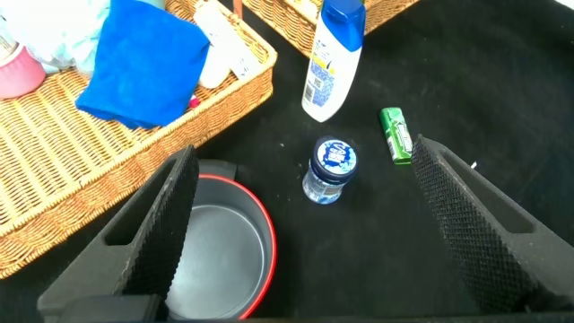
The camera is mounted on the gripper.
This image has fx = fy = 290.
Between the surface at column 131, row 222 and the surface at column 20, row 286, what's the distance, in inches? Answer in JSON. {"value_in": 12.6}
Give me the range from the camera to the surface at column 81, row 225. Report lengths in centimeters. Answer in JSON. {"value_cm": 31.8}
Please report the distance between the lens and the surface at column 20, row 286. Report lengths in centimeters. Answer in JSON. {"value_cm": 29.1}
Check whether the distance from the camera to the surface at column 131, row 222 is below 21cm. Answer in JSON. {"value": true}
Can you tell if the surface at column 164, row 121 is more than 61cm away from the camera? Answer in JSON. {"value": false}
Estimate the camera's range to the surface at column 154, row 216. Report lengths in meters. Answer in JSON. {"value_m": 0.088}
